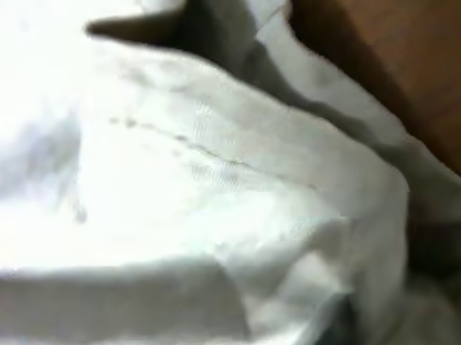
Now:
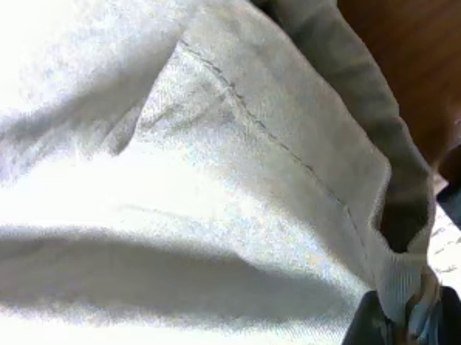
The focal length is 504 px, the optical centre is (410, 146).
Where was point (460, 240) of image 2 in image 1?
out of view
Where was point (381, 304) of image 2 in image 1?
on the gripper
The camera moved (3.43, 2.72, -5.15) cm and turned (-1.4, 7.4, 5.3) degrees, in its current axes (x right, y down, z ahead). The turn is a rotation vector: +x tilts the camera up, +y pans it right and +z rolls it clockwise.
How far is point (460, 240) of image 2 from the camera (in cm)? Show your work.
In image 1: out of view, so can't triangulate
Depth ≈ 14.9 cm
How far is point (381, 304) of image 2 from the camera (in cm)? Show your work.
In image 1: it moves with the camera, so can't triangulate
Depth ≈ 9.0 cm
